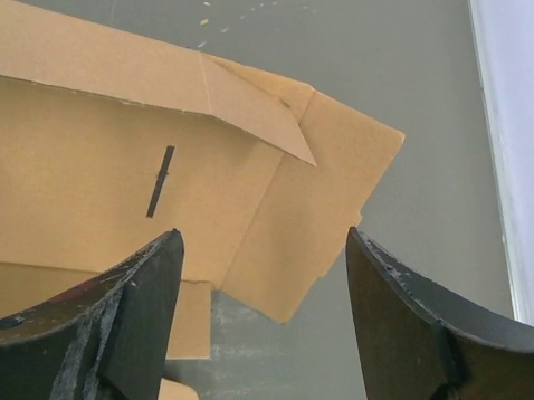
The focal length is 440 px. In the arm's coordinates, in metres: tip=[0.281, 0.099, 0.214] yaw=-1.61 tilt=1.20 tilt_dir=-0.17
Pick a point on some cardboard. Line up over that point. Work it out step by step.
Cardboard: at (53, 114)
Where the gripper would land: (178, 282)
Gap right in the image ≈ -0.087 m
Gap up in the image ≈ 0.082 m
Image right, in the arm's axes = (cos(yaw), sin(yaw)) = (cos(-1.61), sin(-1.61)) = (-0.039, -0.999)
Image up, in the arm's axes = (-sin(yaw), cos(yaw)) = (0.999, -0.039)
Move = gap right × image right + gap up × image up = -0.087 × (-0.039, -0.999) + 0.082 × (0.999, -0.039) = (0.085, 0.084) m
New position = tip + move = (0.281, 0.099) + (0.085, 0.084) = (0.366, 0.183) m
Distance to move = √(0.085² + 0.084²) = 0.120 m
Lined up before moving (within 0.02 m)? 0.120 ≥ 0.02, so no
